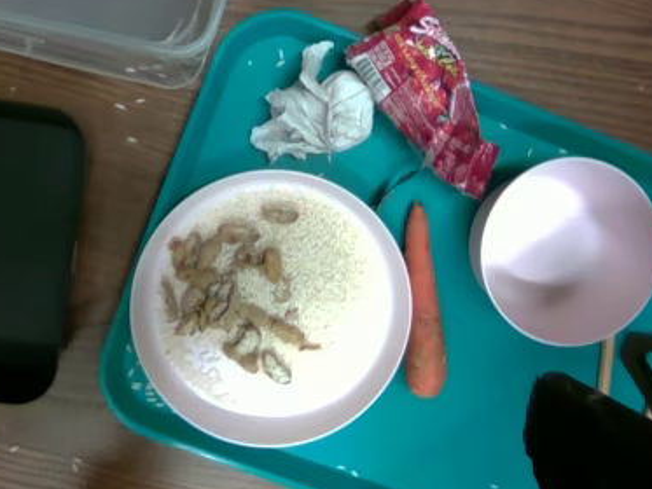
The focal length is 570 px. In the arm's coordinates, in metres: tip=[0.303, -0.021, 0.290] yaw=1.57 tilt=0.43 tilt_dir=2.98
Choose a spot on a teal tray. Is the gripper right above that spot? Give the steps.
Teal tray: pixel (425, 453)
Where the gripper would land: (226, 228)
Gap right in the picture ≈ 0.145 m
Gap up in the picture ≈ -0.162 m
Picture right, in the arm's axes = (cos(yaw), sin(yaw)) = (cos(1.57), sin(1.57)) = (0.001, 1.000)
Picture up, in the arm's axes = (-sin(yaw), cos(yaw)) = (-1.000, 0.001)
Move = gap right × picture right + gap up × picture up = 0.145 × (0.001, 1.000) + (-0.162) × (-1.000, 0.001) = (0.162, 0.145) m
Target = tip + move = (0.303, -0.021) + (0.162, 0.145) = (0.465, 0.124) m
Length of the move = √(0.162² + 0.145²) = 0.217 m
Lined up (within 0.02 m)? 0.217 ≥ 0.02, so no
